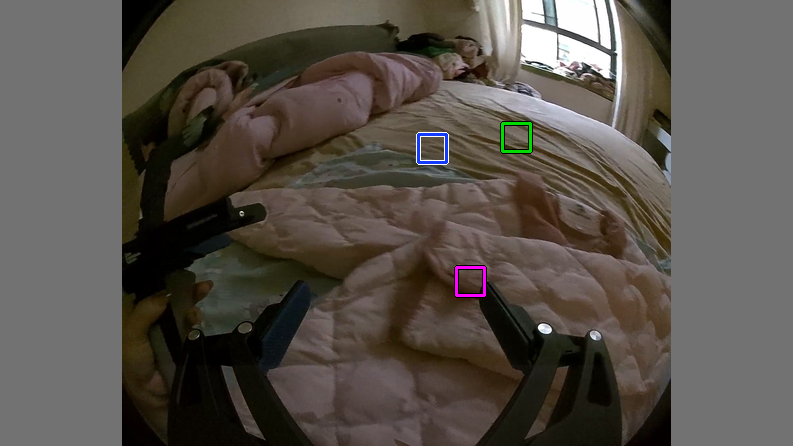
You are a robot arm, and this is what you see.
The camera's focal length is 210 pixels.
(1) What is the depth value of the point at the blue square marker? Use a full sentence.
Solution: The point at the blue square marker is at a depth of 49.2 centimetres.
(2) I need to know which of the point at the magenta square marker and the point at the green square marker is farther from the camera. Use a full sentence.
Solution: Of the point at the magenta square marker and the point at the green square marker, the camera is farther from the point at the green square marker.
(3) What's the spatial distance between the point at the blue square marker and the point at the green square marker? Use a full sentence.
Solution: The distance of the point at the blue square marker from the point at the green square marker is about 29.0 centimetres.
